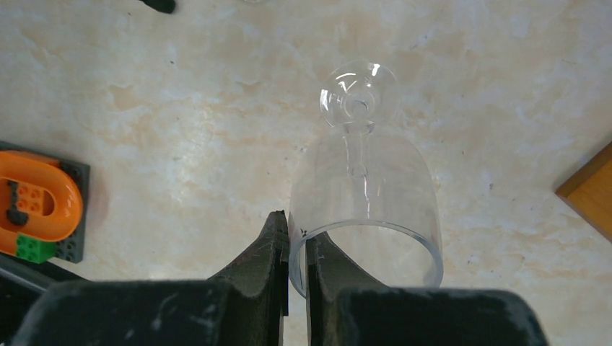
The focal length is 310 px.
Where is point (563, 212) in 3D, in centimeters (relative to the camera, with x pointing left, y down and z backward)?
(-25.2, 3.6, -30.2)

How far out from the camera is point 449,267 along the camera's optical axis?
327 millimetres

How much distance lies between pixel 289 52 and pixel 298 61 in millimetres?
13

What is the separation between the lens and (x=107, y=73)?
348 millimetres

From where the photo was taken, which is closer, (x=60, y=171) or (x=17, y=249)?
(x=60, y=171)

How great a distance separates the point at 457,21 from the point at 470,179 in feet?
0.49

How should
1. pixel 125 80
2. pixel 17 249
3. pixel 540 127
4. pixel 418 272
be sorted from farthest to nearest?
pixel 17 249
pixel 125 80
pixel 540 127
pixel 418 272

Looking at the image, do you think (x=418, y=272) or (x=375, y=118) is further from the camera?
(x=375, y=118)

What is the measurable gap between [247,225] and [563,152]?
1.069ft

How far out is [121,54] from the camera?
0.34 meters

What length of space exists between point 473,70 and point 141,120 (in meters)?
0.35

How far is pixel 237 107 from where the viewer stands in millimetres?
332

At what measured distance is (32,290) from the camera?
0.40m

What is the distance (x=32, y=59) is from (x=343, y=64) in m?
0.36

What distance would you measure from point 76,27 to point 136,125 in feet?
0.41

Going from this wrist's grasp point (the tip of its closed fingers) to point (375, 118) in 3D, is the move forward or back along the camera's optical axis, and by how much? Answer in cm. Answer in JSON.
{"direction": "forward", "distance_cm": 16.4}

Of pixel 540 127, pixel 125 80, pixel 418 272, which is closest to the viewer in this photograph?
pixel 418 272

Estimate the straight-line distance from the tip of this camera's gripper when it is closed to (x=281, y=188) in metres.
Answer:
0.19

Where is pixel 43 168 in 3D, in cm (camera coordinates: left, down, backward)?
(29.7, -0.8, -34.9)

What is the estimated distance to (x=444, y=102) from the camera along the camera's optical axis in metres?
0.30

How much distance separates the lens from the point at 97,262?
0.40 m

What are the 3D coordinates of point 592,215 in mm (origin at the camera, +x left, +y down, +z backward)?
(-261, 37, -281)

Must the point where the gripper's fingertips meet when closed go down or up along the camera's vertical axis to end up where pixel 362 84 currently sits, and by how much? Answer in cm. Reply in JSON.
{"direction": "up", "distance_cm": 11.0}

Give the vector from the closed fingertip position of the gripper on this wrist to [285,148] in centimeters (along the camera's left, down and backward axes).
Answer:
(1.8, -4.8, -18.3)

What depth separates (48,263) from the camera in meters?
0.41

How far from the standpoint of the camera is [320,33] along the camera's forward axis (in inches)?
12.08

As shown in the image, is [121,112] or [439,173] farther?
[121,112]
